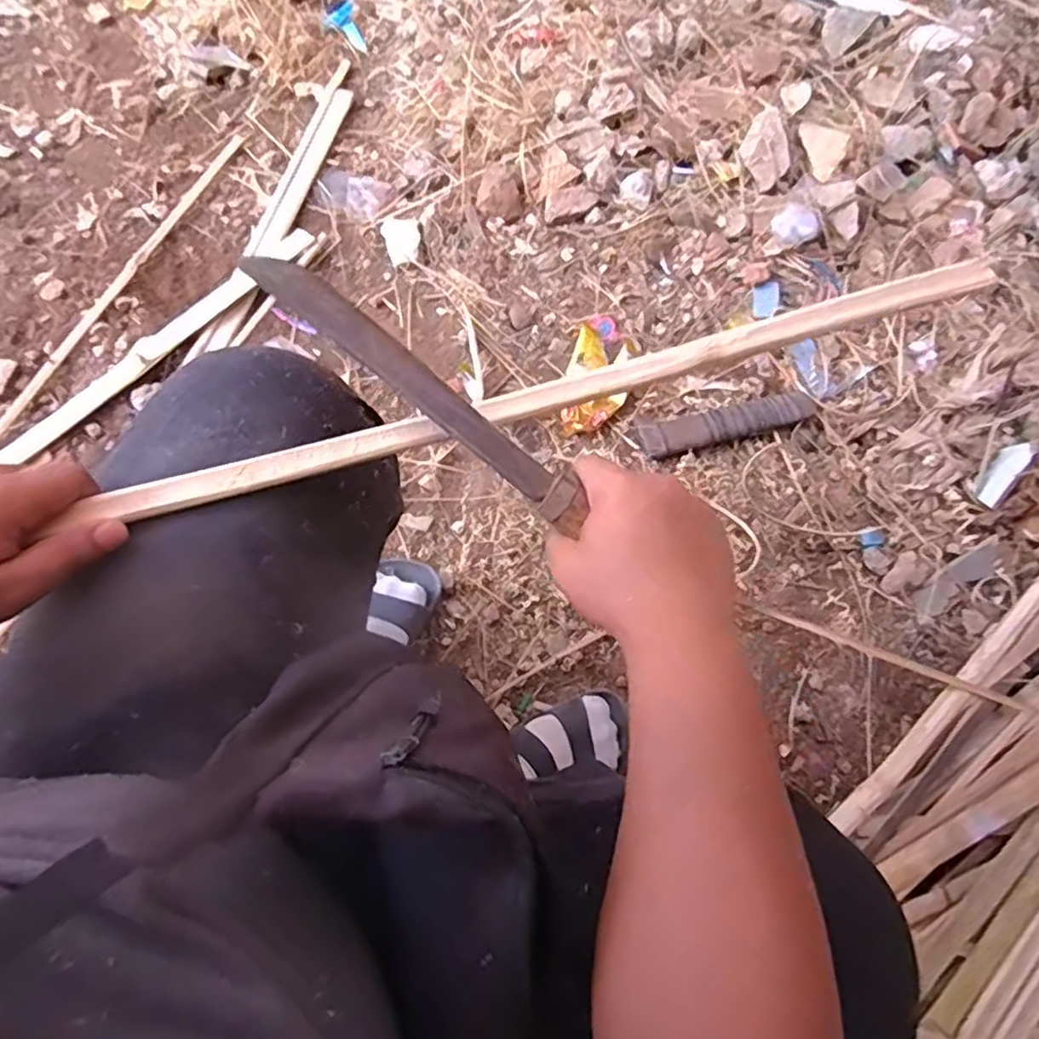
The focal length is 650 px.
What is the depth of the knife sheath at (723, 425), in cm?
85.5
